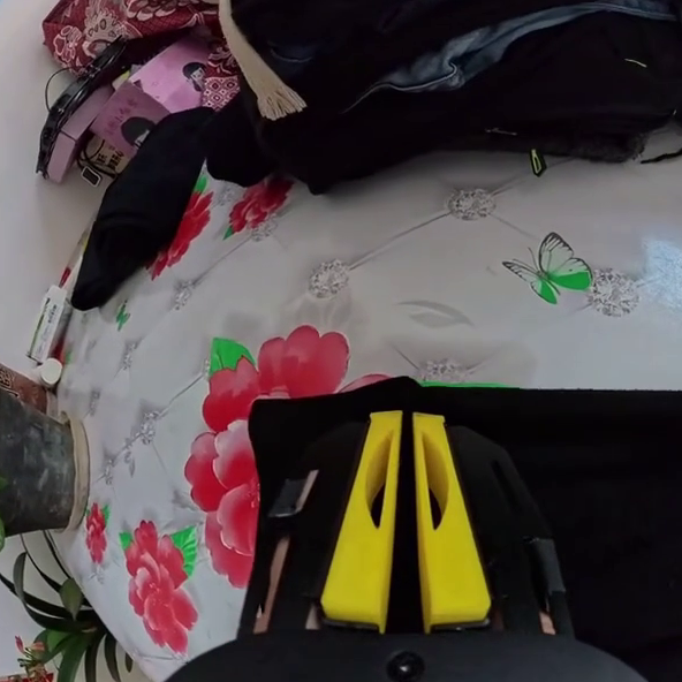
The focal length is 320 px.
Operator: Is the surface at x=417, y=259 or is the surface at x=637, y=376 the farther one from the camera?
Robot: The surface at x=417, y=259.
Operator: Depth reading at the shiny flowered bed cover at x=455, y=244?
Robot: Approx. 252 mm.
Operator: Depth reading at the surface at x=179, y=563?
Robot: Approx. 279 mm.
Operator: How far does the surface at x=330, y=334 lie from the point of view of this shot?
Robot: Approx. 274 mm.
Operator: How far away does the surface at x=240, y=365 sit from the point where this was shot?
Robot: Approx. 314 mm.
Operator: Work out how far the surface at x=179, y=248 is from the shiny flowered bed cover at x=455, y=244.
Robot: Approx. 418 mm.
